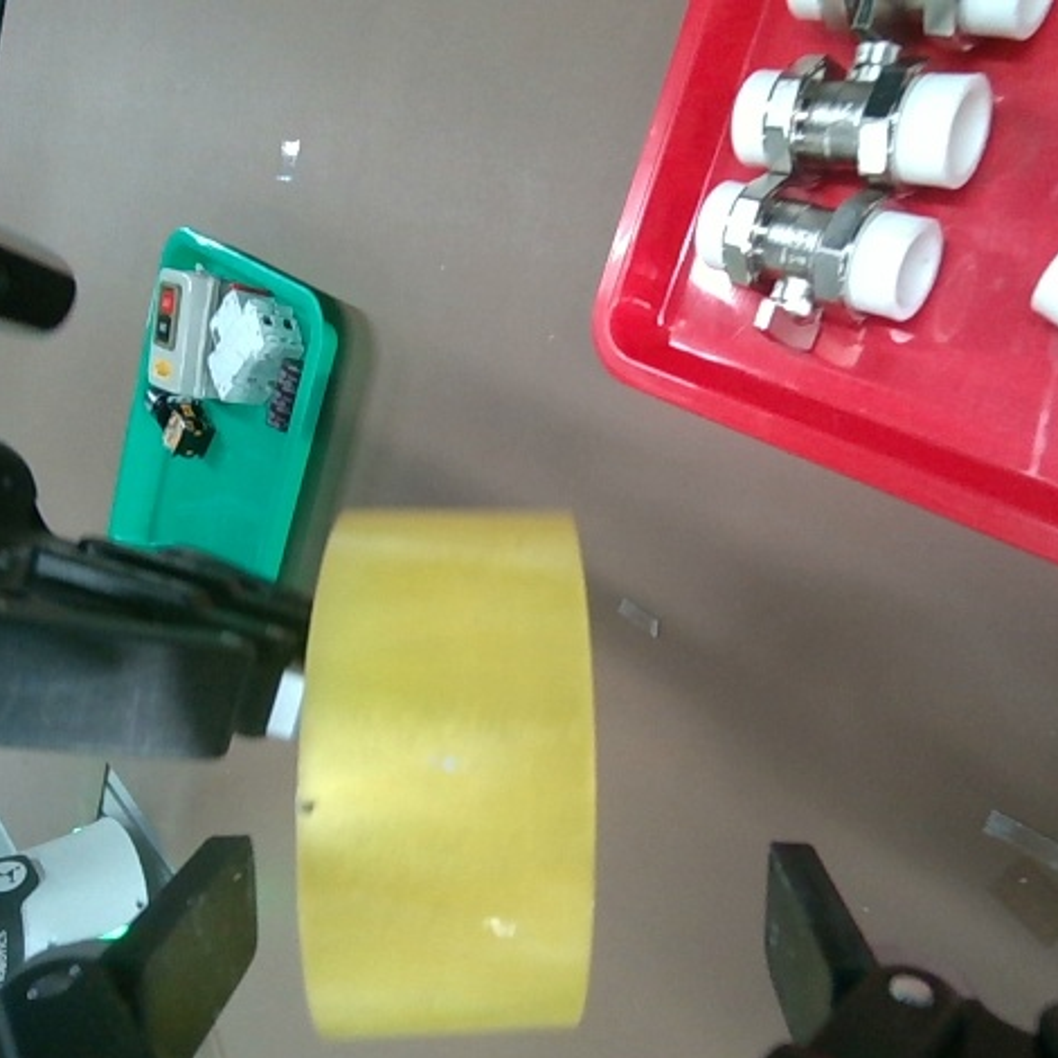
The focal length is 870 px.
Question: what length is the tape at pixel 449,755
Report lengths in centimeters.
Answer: About 10.2 centimeters.

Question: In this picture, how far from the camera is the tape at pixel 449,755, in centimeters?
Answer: About 15.4 centimeters.

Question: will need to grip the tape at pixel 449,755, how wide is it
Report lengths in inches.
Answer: About 2.0 inches.

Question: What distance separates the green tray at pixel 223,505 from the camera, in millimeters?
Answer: About 743 millimeters.

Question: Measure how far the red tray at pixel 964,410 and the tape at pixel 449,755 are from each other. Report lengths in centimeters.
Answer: About 29.6 centimeters.

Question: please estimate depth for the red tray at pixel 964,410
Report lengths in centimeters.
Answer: About 36.5 centimeters.

